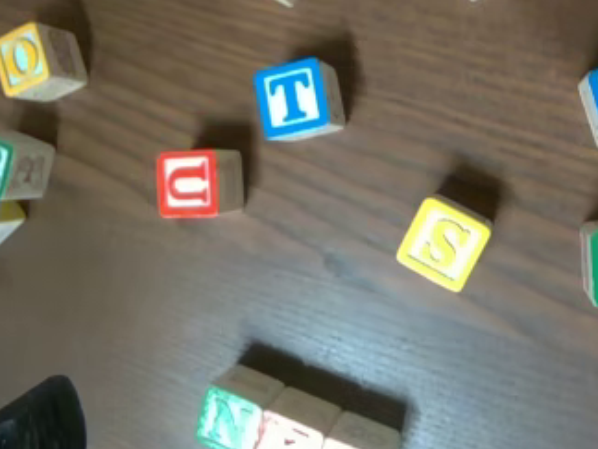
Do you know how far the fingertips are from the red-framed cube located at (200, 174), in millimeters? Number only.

193

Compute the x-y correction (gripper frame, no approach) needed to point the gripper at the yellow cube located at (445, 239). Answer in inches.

1.8 right and 1.9 down

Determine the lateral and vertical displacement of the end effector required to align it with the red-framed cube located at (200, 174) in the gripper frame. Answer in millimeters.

61 left and 35 down

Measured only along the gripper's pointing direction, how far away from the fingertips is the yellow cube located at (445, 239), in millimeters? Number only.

143

